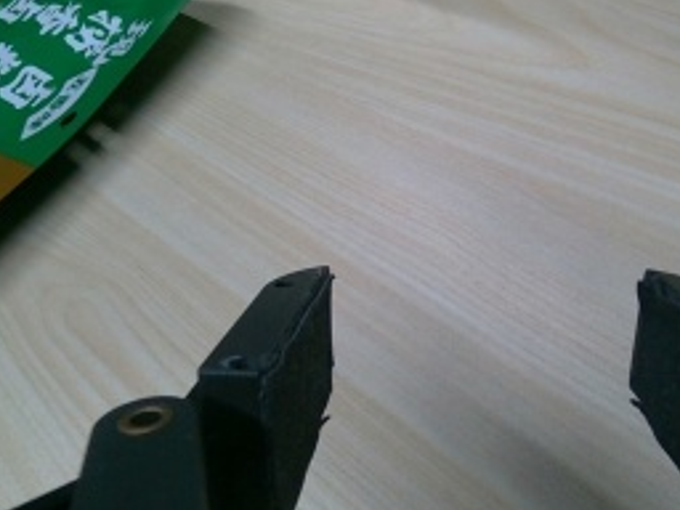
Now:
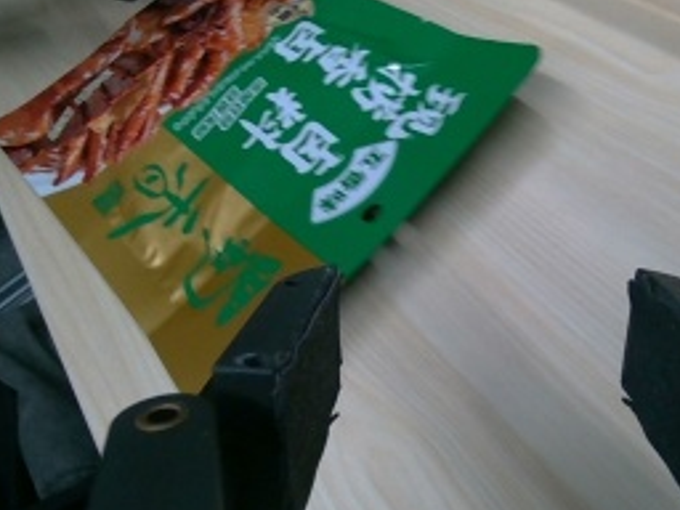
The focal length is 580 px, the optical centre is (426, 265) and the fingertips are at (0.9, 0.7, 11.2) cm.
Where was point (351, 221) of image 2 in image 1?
[51, 130]
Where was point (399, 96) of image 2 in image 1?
[107, 36]
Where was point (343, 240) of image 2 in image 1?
[43, 145]
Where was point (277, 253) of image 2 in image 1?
out of view
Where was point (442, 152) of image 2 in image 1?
[127, 64]
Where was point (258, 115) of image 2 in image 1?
out of view
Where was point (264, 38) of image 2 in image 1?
out of view
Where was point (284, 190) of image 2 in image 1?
[1, 123]
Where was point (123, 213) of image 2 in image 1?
out of view
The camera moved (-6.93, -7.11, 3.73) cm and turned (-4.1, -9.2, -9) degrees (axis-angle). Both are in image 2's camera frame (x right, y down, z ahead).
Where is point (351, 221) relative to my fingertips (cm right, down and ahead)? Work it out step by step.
Match in image 1: (51, 130)
Lens distortion: small
Without the rotation = (51, 130) rotated by (4.1, 9.2, 9) degrees = (191, 51)
Disparity in y = 51 - 221 = -170 px
Pixels from centre = 51 - 265 = -214 px
Depth = (focal length · move down - pixels from centre · move ahead) / disparity = (580 · (-7.11) - (-214) · 3.73) / (-170) = (-4123.8 - (-798.22)) / (-170) = -3325.58 / (-170) = 19.6 cm
Right of the camera = (x - centre x) · depth / focal length = (351 - 426) · 19.6 / 580 = -2.5 cm
Down from the camera = (y - centre y) · depth / focal length = (221 - 265) · 19.6 / 580 = -1.5 cm
Offset = (right, down, depth) - fingertips = (-2.5, -1.5, 19.6) - (0.9, 0.7, 11.2) = (-3.4, -2.2, 8.4) cm
Is that point where the fingertips would close? no
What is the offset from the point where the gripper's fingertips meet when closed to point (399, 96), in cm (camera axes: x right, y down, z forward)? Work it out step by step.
Match in image 1: (107, 36)
Lens distortion: small
Without the rotation = (107, 36) rotated by (4.1, 9.2, 9) degrees = (251, -35)
Disparity in x = 251 - 399 = -148 px
Pixels from centre = 251 - 426 = -175 px
Depth = (focal length · move right - pixels from centre · move ahead) / disparity = (580 · (-6.93) - (-175) · 3.73) / (-148) = (-4019.4 - (-652.75)) / (-148) = -3366.65 / (-148) = 22.7 cm
Right of the camera = (x - centre x) · depth / focal length = (399 - 426) · 22.7 / 580 = -1.1 cm
Down from the camera = (y - centre y) · depth / focal length = (96 - 265) · 22.7 / 580 = -6.6 cm
Offset = (right, down, depth) - fingertips = (-1.1, -6.6, 22.7) - (0.9, 0.7, 11.2) = (-2.0, -7.3, 11.5) cm
Is that point where the fingertips would close? no
